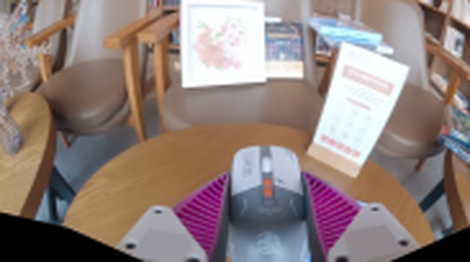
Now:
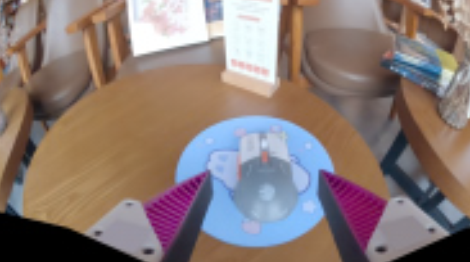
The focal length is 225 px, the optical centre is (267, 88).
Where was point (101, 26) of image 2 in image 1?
[142, 40]
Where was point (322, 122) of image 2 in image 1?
[399, 205]
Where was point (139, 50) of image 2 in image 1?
[189, 81]
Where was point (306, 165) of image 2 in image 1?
hidden
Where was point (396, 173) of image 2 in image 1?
hidden
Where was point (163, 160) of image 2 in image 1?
hidden
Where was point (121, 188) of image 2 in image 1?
out of view
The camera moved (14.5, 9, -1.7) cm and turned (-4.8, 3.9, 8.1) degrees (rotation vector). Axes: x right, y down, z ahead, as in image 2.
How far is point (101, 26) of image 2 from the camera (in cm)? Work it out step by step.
Match in image 1: (142, 40)
Lens distortion: too large to triangulate
Depth ≈ 73.9 cm
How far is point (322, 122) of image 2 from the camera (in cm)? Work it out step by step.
Match in image 1: (399, 205)
Lens distortion: too large to triangulate
Depth ≈ 34.7 cm
